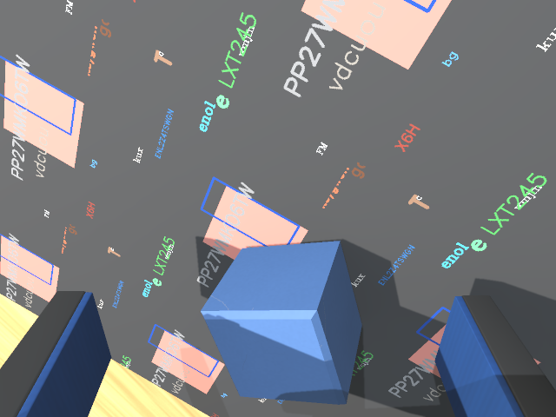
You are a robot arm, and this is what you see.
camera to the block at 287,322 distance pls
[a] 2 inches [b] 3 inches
b
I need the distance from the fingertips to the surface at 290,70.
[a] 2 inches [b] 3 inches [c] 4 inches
a
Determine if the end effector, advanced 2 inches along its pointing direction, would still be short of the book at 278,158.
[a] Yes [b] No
b
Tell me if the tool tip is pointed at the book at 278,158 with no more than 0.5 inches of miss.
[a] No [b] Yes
a
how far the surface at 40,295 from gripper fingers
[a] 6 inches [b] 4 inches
b
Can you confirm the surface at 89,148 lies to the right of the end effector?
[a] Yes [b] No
b
